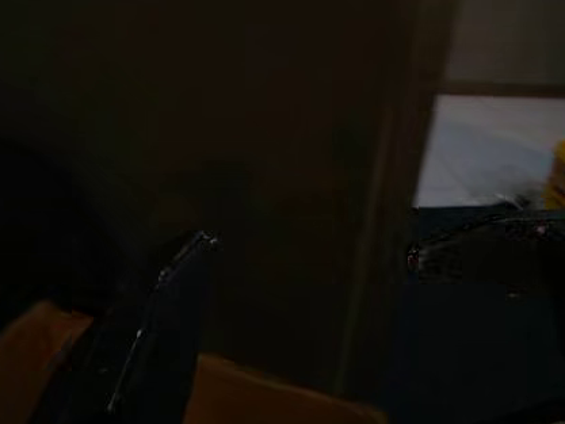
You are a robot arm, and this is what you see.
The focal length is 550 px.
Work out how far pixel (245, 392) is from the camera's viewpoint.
44.5 centimetres
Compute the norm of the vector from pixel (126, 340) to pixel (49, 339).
42.7 centimetres
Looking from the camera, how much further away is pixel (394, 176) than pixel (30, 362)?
13.9 centimetres
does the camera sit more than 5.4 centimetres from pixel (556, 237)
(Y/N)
Y
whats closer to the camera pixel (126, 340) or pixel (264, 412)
pixel (126, 340)
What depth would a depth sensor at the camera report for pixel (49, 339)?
46.3 centimetres
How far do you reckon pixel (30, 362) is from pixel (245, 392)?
16.7 centimetres
